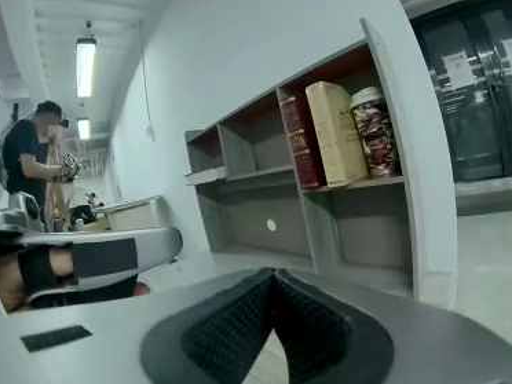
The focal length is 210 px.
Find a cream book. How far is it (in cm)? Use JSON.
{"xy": [336, 132], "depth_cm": 41.3}
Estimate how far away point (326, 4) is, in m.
0.53
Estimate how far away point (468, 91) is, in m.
2.19
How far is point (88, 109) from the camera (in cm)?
292.7
